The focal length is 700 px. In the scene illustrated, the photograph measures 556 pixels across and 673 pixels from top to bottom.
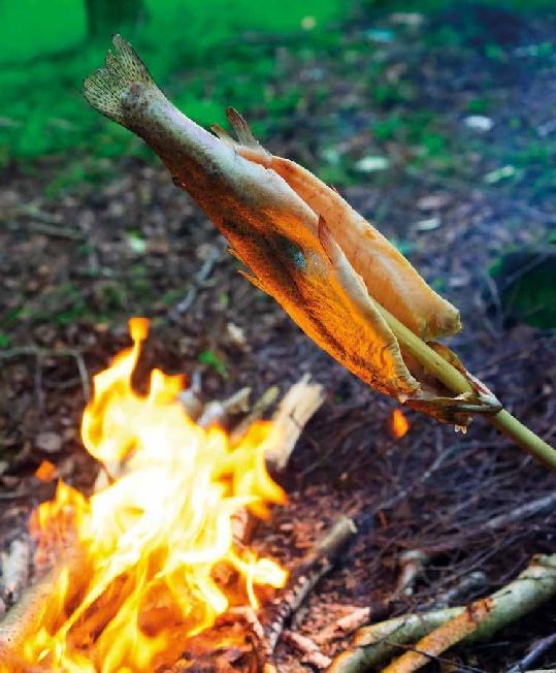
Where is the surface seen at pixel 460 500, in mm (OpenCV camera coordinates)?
(799, 715, 3062)

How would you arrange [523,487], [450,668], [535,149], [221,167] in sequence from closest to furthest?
[221,167], [450,668], [523,487], [535,149]

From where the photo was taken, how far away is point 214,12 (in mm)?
11312

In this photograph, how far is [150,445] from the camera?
2.98 meters

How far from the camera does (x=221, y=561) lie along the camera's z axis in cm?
257

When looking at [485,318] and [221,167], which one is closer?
[221,167]

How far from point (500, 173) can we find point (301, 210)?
4.88 meters

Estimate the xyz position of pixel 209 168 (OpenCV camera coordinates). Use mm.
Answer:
(-163, -401, 1674)

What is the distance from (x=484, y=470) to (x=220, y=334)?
2001 millimetres

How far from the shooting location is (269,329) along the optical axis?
466 centimetres

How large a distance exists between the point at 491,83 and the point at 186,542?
23.4ft

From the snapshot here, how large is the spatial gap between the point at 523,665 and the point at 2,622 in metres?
1.57

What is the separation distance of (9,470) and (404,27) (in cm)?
892

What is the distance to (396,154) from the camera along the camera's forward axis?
689cm

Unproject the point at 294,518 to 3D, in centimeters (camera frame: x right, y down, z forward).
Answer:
(7, 81, 310)

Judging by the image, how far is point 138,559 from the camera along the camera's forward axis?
2371mm

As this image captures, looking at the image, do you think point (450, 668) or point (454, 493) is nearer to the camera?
point (450, 668)

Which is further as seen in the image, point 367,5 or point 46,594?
point 367,5

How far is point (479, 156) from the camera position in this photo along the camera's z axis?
656 centimetres

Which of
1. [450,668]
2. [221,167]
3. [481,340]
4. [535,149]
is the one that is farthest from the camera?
[535,149]

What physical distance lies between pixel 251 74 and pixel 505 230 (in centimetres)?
480

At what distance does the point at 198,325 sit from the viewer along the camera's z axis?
4.66 metres

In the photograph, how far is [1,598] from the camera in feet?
7.93
